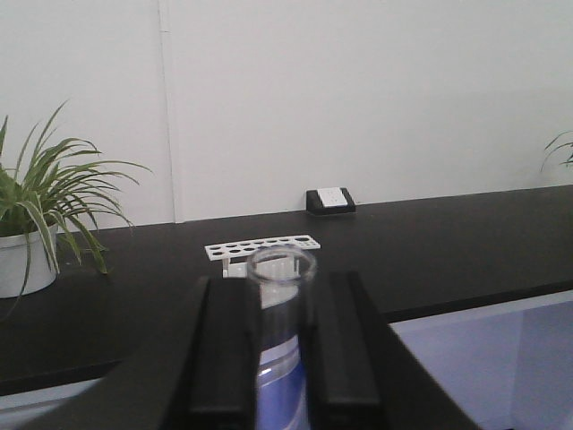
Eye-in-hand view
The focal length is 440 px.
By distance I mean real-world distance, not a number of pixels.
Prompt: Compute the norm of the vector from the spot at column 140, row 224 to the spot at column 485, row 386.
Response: 121.4 centimeters.

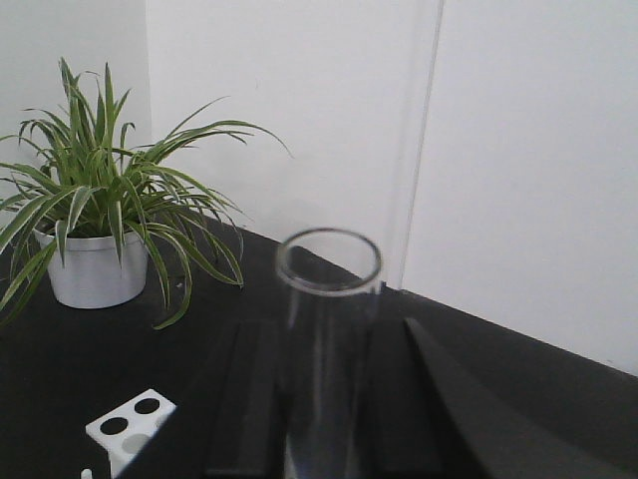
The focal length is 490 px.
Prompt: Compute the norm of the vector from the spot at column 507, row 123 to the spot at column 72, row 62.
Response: 88.6 centimeters.

